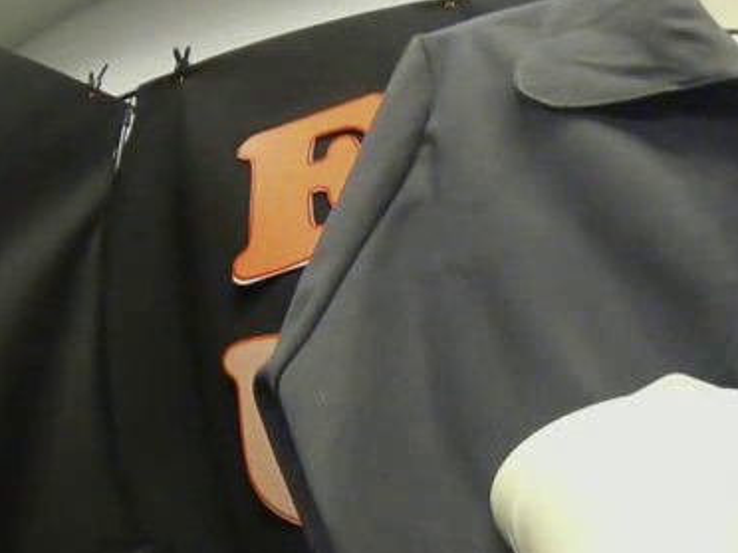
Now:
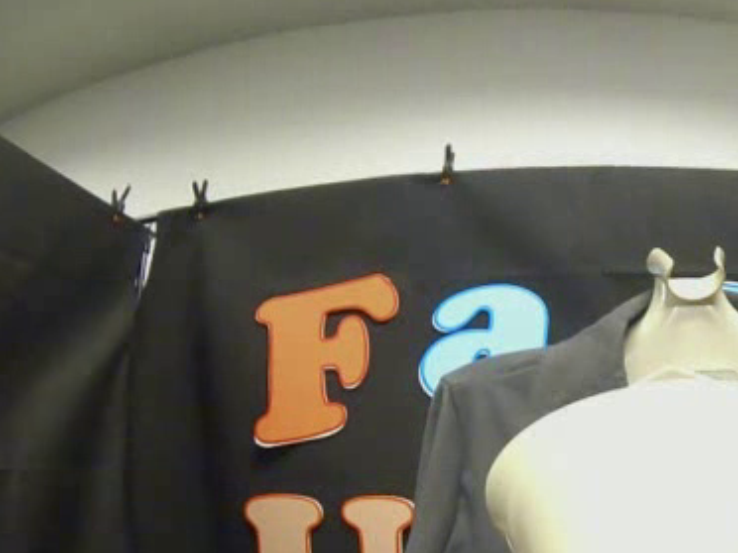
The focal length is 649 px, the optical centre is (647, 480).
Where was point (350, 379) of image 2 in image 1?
[340, 198]
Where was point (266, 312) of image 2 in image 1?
[249, 147]
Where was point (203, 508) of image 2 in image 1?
[180, 370]
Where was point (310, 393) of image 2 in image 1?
[295, 219]
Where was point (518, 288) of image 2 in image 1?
hidden
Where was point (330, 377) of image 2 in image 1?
[318, 200]
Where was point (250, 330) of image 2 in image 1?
[232, 171]
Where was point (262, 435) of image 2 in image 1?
[241, 272]
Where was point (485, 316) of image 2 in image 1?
hidden
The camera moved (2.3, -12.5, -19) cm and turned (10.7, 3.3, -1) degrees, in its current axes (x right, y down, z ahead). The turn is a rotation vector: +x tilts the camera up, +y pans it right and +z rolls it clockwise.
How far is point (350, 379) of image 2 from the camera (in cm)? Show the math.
Same point in image 1: (340, 198)
Lens distortion: too large to triangulate
Depth ≈ 107.0 cm
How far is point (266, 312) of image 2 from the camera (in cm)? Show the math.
Same point in image 1: (249, 147)
Lens distortion: too large to triangulate
Depth ≈ 107.3 cm
